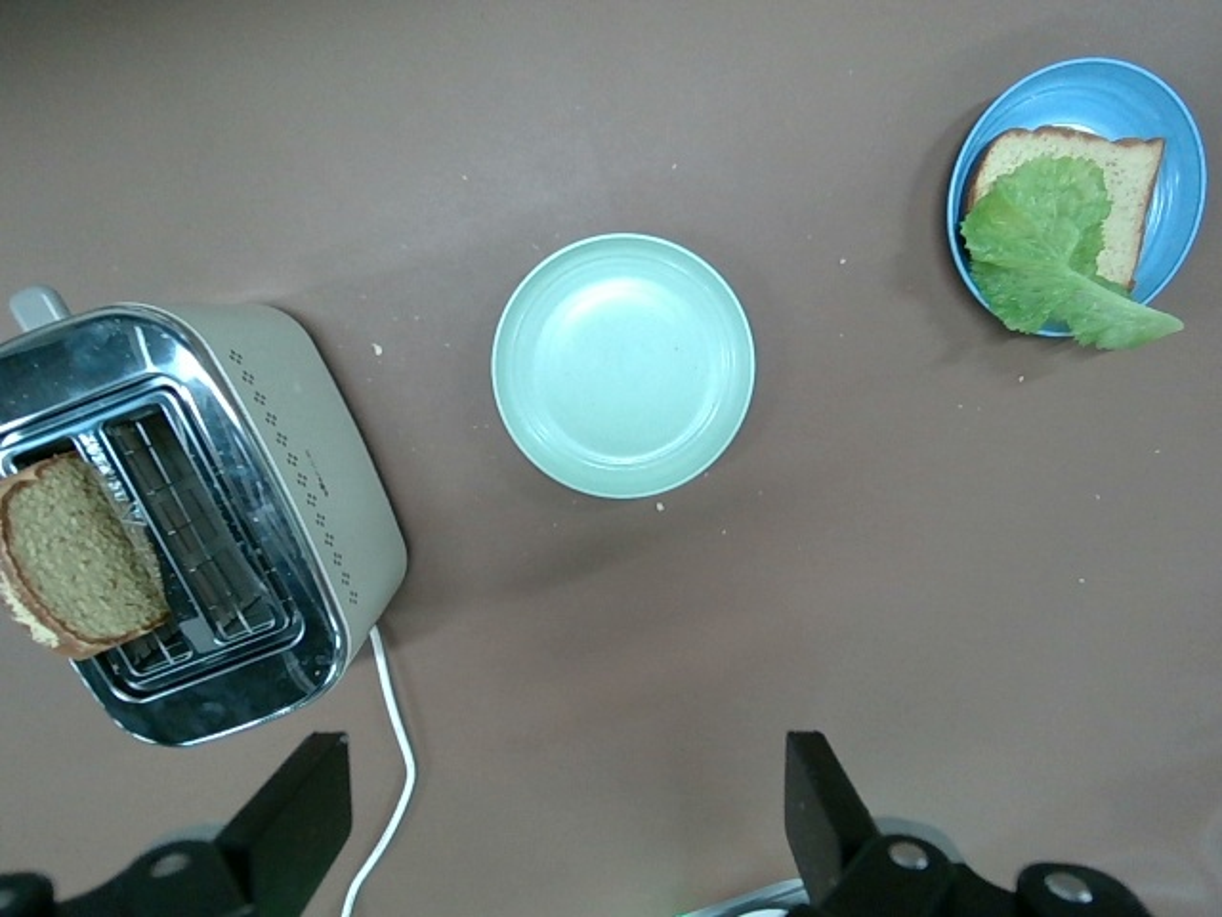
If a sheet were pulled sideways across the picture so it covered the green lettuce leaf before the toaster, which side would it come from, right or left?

Right

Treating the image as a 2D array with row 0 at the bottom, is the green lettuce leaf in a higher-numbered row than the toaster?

Yes

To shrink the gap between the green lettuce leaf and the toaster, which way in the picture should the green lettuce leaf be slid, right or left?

Left

